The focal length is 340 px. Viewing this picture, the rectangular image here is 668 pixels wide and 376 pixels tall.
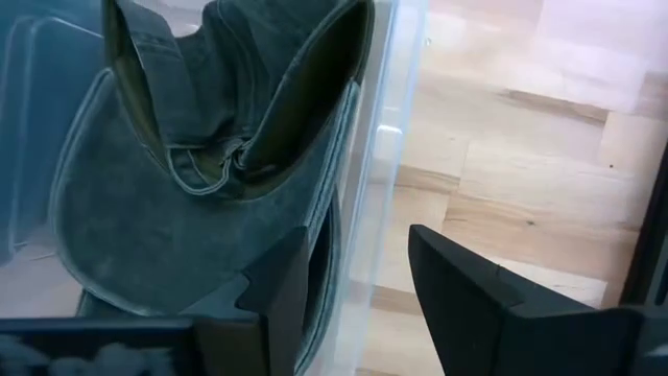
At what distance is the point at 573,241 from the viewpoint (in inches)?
10.63

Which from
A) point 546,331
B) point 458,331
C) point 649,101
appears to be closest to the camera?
point 546,331

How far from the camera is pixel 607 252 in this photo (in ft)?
0.88

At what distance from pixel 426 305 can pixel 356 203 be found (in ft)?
0.61

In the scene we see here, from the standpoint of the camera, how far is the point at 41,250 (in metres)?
0.29

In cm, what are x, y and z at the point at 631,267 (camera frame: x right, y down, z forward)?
(23.7, 6.3, 26.8)

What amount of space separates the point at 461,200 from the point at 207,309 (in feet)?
0.81

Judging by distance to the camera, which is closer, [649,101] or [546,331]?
[546,331]

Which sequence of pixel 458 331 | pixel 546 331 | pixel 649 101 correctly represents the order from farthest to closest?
pixel 649 101
pixel 458 331
pixel 546 331

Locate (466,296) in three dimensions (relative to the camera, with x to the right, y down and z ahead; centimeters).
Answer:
(2.8, 2.2, 7.1)

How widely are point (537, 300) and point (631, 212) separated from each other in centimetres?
28.4

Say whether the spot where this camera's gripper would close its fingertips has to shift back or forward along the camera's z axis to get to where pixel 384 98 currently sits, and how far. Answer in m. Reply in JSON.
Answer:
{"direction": "forward", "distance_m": 0.159}

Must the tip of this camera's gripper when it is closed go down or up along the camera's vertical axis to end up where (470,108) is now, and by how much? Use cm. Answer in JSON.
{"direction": "up", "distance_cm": 8.2}

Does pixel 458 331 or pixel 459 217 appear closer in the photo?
pixel 458 331

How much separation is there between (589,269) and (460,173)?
0.13m

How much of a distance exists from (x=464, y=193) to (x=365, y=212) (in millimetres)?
80

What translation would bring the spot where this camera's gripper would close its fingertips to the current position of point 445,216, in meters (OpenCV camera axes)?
(0.079, 0.004, 0.165)

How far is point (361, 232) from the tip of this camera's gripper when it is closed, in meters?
0.17

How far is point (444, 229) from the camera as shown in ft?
0.90

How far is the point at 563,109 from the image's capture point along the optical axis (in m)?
0.26

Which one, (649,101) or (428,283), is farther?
(649,101)

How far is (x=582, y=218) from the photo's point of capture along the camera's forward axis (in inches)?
10.56

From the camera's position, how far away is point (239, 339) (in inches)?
1.83

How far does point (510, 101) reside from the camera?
0.864ft

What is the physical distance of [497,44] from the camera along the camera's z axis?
10.24 inches

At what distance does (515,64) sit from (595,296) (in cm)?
19.7

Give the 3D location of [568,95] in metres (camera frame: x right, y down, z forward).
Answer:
(0.181, -0.072, 0.260)
